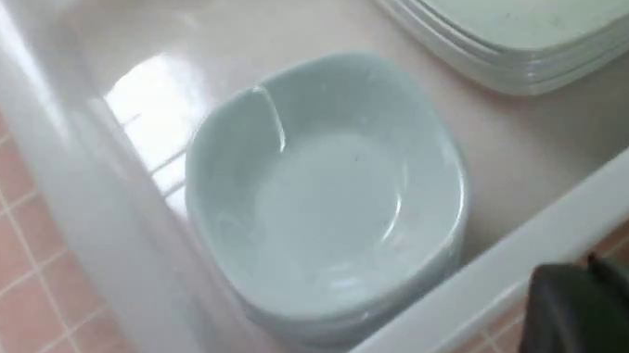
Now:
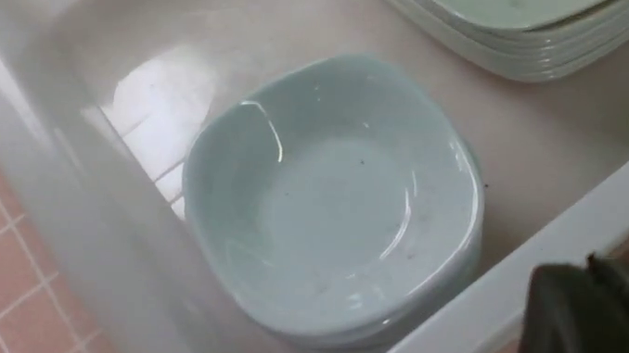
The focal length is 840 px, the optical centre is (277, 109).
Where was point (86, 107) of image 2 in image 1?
[90, 96]
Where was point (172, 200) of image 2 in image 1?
[168, 192]
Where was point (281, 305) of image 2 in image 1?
[273, 288]
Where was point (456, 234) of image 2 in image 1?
[441, 231]
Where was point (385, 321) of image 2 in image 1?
[365, 313]
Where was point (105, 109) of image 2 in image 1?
[107, 100]
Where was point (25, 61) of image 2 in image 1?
[40, 45]
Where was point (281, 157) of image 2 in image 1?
[283, 147]
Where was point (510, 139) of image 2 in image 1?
[494, 149]
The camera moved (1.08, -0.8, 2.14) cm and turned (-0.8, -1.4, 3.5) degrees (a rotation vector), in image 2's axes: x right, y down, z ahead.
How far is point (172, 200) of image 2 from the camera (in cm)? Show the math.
Same point in image 1: (168, 192)
Lens distortion: small
With the camera's turn undone = (168, 192) rotated by (0.8, 1.4, -3.5) degrees = (194, 186)
Parallax in x = 194 - 172 = 22 px
Pixels from centre = 194 - 277 = -83 px
Depth = (focal length * move right - pixels from centre * move ahead) / parallax = (840 * 1.08 - (-83) * 2.14) / 22 = (907.2 - (-177.62)) / 22 = 1084.82 / 22 = 49.3 cm
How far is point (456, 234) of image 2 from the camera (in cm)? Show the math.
Same point in image 1: (441, 231)
Lens distortion: small
With the camera's turn undone = (441, 231) rotated by (0.8, 1.4, -3.5) degrees = (469, 209)
Parallax in y = 209 - 234 = -25 px
Pixels from centre = 209 - 109 = 100 px
Depth = (focal length * move down - pixels from centre * move ahead) / parallax = (840 * (-0.8) - 100 * 2.14) / (-25) = (-672 - 214) / (-25) = -886 / (-25) = 35.4 cm
